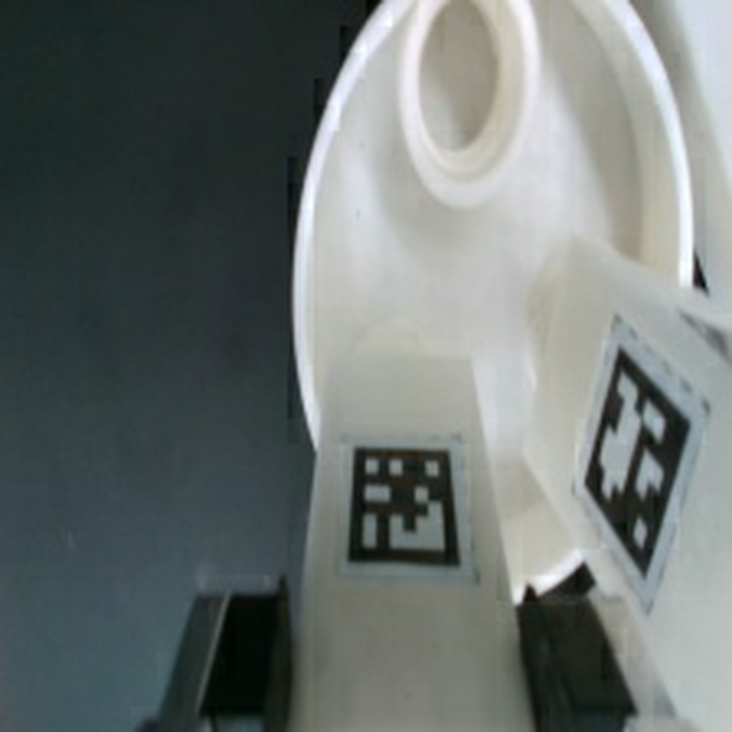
Length of the straight line joining the point at (334, 233) and the seat at (367, 263), in centimetres? Roughly is fine. Reply in plain English. Somewhere around 1 centimetre.
depth from camera for the seat at (367, 263)
(in centimetres) Roughly is fine. Reply in plain English. 16 centimetres from the camera.
Estimate the distance that separates the point at (354, 253) and the point at (8, 181). (in centimetres) Roughly is fine. Reply in plain English. About 11 centimetres apart.
